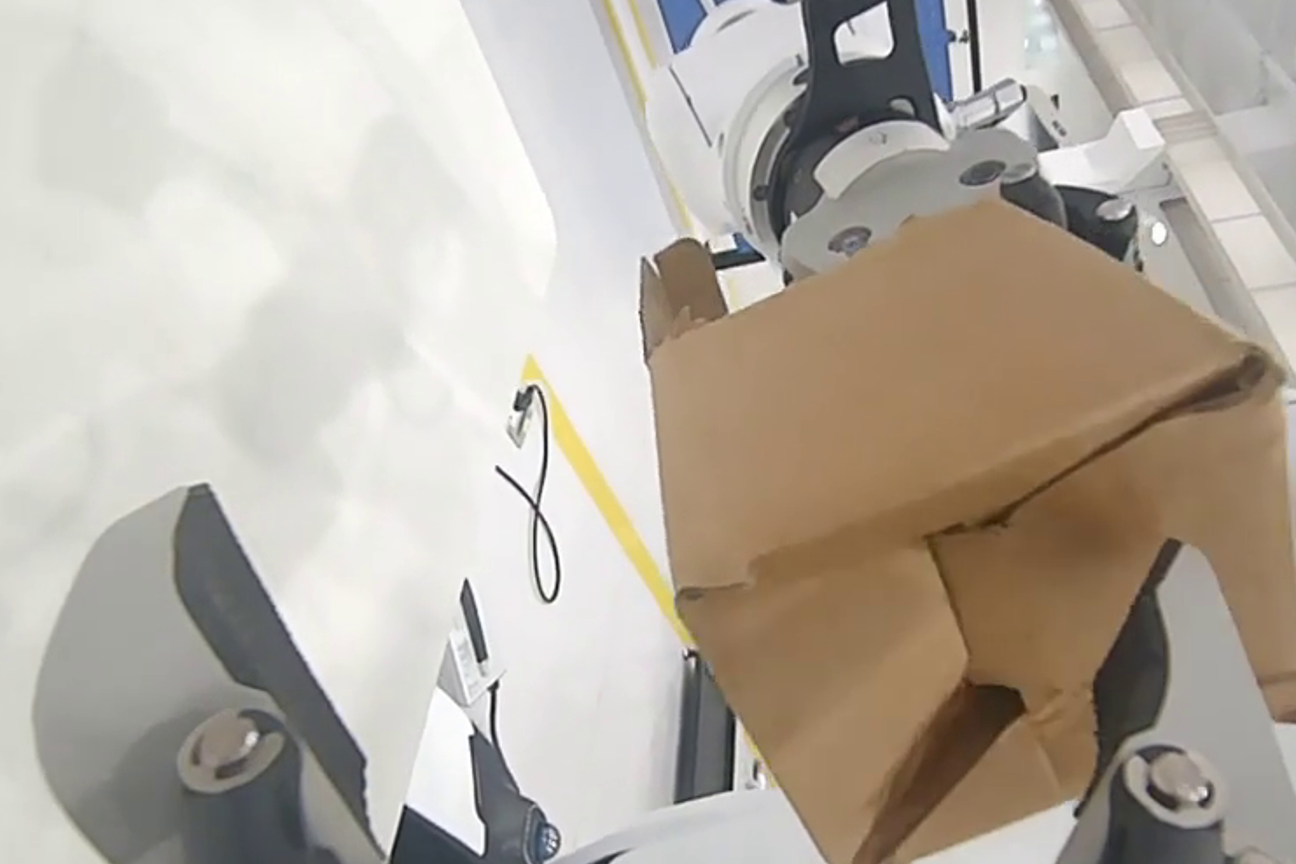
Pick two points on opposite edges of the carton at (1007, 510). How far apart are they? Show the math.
Real span ≈ 8.2 cm
Edges: (688, 626), (1285, 411)
Span in the image = sqrt((1285 - 688)^2 + (626 - 411)^2) = 635 px
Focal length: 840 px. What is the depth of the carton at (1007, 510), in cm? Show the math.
Distance = focal length * real span / span in the image = 840 * 8.2 / 635 = 10.8 cm
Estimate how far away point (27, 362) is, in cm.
22.7
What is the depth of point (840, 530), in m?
0.107
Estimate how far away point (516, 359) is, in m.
0.539
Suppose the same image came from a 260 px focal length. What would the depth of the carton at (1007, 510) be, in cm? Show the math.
Distance = focal length * real span / span in the image = 260 * 8.2 / 635 = 3.4 cm
